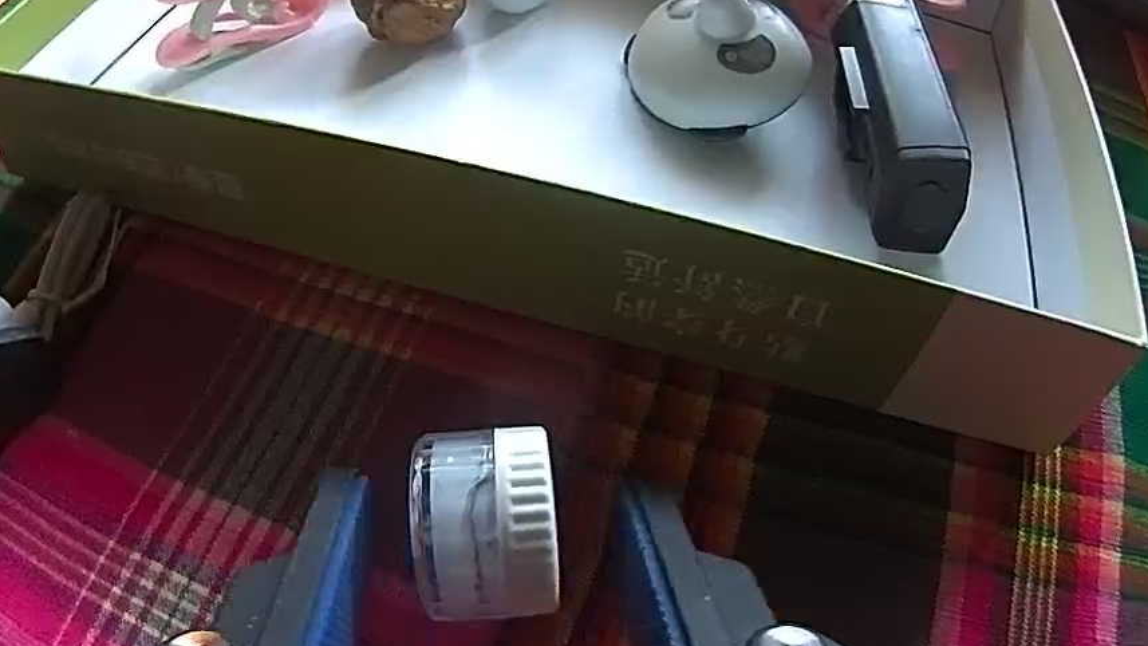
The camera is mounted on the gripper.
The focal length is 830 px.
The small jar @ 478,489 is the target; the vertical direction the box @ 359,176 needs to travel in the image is down.
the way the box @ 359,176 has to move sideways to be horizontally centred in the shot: right.
